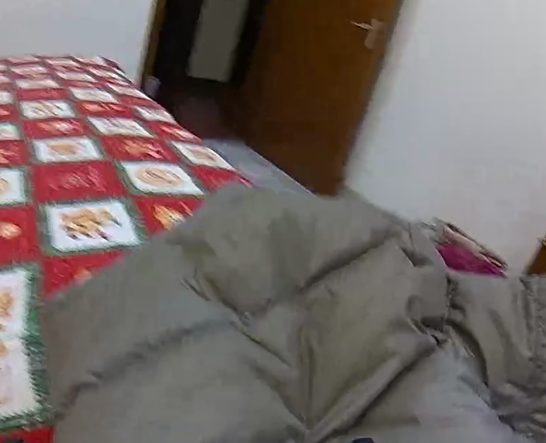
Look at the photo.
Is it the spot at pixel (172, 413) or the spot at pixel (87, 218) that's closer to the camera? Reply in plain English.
In the depth comparison of the spot at pixel (172, 413) and the spot at pixel (87, 218), the closer one is the spot at pixel (172, 413).
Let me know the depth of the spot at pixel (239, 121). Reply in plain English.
The z-distance from the camera to the spot at pixel (239, 121) is 9.1 feet.
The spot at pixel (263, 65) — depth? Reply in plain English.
The depth of the spot at pixel (263, 65) is 8.3 feet.
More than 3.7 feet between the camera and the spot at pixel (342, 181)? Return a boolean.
true
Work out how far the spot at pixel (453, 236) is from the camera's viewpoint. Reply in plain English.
The depth of the spot at pixel (453, 236) is 4.4 feet.
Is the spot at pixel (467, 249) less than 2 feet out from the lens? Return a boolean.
false
